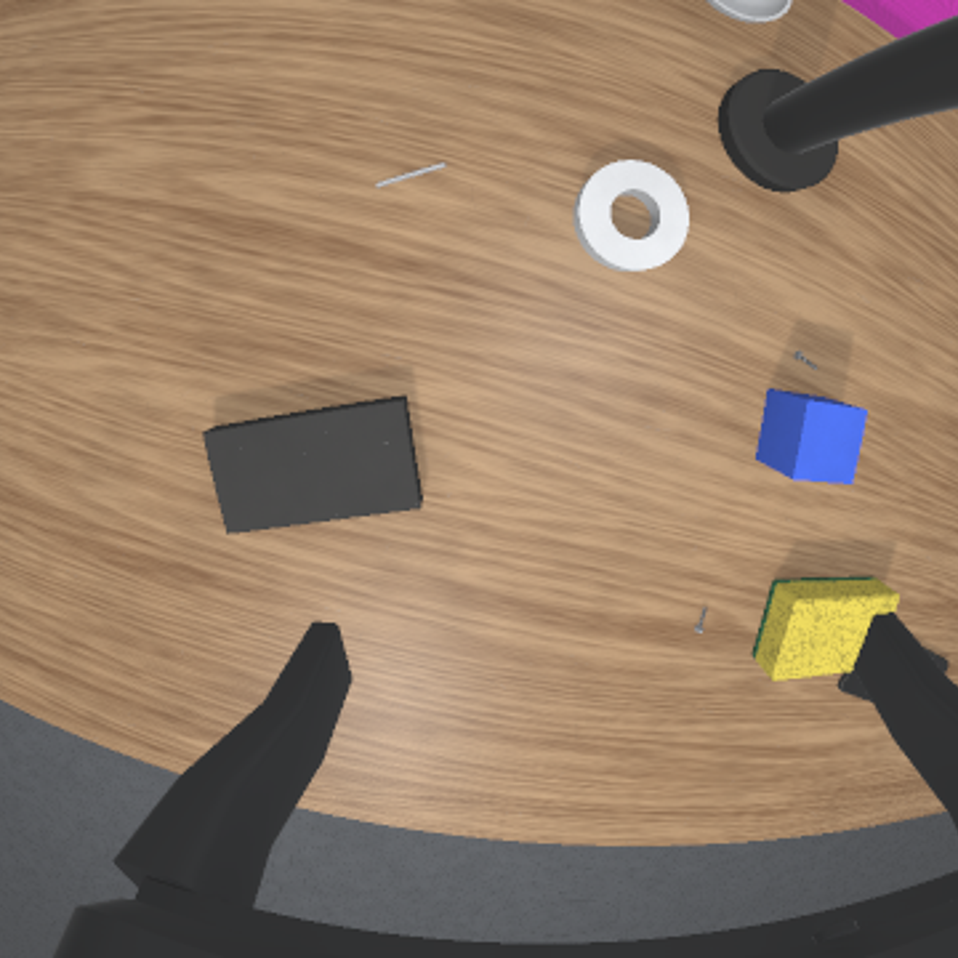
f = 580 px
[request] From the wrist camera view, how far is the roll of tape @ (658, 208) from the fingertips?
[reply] ~30.0 cm
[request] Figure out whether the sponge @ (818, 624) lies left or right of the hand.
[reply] right
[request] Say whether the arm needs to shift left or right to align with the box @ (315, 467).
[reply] left
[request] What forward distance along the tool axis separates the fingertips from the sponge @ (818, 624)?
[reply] ~23.6 cm
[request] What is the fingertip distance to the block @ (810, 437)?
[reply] ~28.9 cm
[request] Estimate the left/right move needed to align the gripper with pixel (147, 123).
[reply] left 28.0 cm
